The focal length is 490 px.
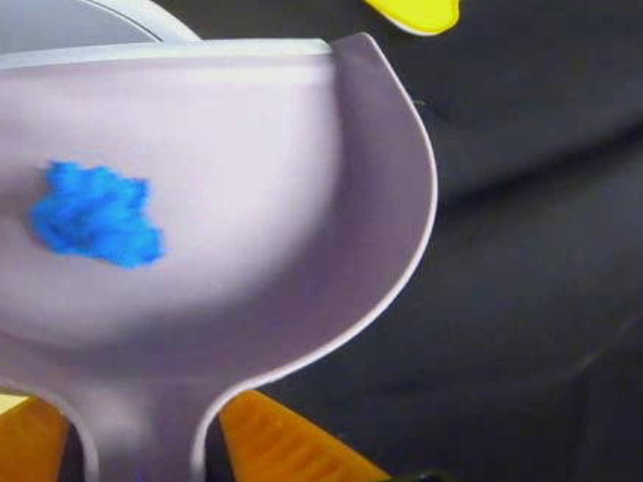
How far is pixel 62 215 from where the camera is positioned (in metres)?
0.14

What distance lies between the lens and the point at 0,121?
0.13m

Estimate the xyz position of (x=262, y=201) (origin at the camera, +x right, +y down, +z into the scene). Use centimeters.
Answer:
(-2.0, -1.5, 16.1)

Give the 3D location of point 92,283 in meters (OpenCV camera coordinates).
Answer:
(-0.072, 0.017, 0.138)

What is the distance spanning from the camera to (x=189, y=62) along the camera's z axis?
0.15 metres

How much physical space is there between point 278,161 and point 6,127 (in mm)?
98

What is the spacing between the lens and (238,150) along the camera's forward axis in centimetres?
15.8

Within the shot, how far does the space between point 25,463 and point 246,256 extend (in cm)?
10.0

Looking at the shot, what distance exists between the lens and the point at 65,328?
0.431 feet

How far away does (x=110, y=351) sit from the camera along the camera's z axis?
132 millimetres

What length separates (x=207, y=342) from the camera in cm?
14.4

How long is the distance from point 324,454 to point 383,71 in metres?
0.14

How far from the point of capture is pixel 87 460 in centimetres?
9.1

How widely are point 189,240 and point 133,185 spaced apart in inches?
1.10

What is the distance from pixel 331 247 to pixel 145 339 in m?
0.07

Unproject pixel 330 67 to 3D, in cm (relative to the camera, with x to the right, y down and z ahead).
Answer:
(0.7, -7.2, 16.9)

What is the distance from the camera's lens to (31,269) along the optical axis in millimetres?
133

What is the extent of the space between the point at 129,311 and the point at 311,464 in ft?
0.26
